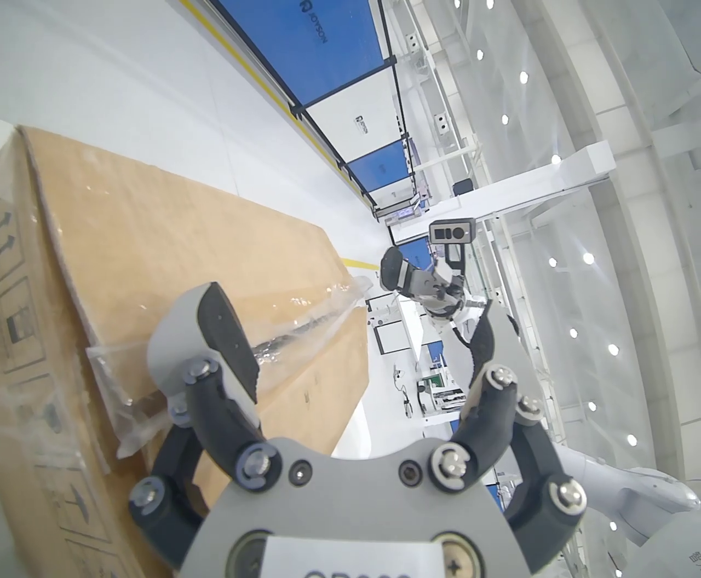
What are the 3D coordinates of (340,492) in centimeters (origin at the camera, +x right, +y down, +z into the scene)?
(-0.4, 4.6, 5.8)

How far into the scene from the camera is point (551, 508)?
5.8 centimetres

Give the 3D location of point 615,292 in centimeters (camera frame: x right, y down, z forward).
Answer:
(497.1, 4.7, 475.9)

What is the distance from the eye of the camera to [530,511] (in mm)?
60

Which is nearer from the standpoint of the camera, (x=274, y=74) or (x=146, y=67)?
(x=146, y=67)

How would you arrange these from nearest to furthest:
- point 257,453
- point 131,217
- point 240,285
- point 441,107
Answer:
point 257,453
point 131,217
point 240,285
point 441,107

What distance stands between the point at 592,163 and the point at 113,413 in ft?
19.80

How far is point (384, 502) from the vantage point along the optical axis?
5.6 cm

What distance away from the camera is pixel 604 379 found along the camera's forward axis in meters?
5.36

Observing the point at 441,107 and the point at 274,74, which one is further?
the point at 441,107

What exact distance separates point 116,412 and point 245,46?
2.85m

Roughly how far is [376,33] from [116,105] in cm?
215.1

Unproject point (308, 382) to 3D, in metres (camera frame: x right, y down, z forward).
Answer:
(-0.041, 0.078, 0.218)

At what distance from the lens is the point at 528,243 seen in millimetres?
6347

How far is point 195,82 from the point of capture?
4.423 feet

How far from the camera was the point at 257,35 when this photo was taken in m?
1.87

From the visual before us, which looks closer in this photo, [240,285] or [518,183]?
[240,285]

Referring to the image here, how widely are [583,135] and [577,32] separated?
1707 mm

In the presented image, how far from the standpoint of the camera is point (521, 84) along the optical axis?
5037mm

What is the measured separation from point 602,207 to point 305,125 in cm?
546.2

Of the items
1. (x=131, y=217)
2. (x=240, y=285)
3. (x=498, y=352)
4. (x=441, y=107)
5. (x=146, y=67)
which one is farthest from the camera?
(x=441, y=107)

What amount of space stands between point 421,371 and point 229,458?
5397 millimetres

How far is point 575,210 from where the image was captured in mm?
5092
